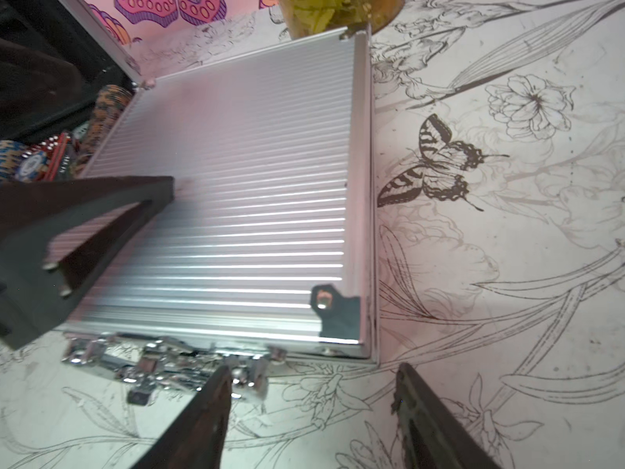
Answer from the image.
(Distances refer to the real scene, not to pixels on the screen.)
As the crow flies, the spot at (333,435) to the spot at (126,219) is 0.148 meters.
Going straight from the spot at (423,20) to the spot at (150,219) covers 0.318 meters.
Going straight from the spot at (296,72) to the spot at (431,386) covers 0.197 meters.
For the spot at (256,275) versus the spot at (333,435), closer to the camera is the spot at (256,275).
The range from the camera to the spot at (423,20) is 0.274 meters.
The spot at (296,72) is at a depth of 0.181 meters.
